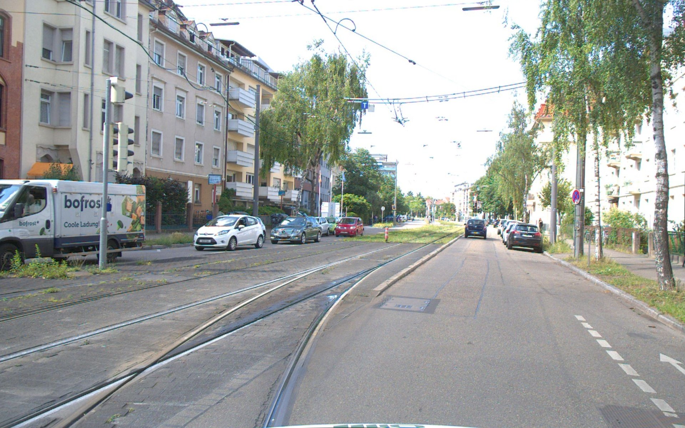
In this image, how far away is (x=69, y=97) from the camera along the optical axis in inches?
1288

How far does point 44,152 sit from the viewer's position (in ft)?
105

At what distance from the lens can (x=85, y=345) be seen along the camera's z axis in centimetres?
638

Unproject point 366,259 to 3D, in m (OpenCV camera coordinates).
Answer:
(0.61, 1.57, 19.41)

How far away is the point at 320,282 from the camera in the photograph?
12722mm

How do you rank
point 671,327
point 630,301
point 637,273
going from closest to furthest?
1. point 671,327
2. point 630,301
3. point 637,273

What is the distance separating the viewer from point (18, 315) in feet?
26.0

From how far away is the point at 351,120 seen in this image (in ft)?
146

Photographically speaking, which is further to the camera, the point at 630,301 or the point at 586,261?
the point at 586,261

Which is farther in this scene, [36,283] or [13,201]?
[13,201]

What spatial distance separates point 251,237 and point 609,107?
15.0 metres

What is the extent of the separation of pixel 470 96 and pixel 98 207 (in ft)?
55.4

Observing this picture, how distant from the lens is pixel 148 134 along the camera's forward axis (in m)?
41.5

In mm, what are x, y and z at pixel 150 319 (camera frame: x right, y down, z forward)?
(-2784, 1452, 8091)

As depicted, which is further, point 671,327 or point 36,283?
point 36,283

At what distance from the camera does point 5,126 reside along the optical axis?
29.5m

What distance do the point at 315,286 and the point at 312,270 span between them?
342cm

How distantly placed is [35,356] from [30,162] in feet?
94.4

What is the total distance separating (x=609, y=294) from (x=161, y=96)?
123 feet

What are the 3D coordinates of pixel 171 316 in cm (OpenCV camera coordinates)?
(-253, 144, 823)

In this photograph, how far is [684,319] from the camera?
9.38 metres

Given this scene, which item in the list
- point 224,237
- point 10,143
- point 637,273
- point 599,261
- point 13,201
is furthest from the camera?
point 10,143

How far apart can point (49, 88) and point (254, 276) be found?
25.1 metres
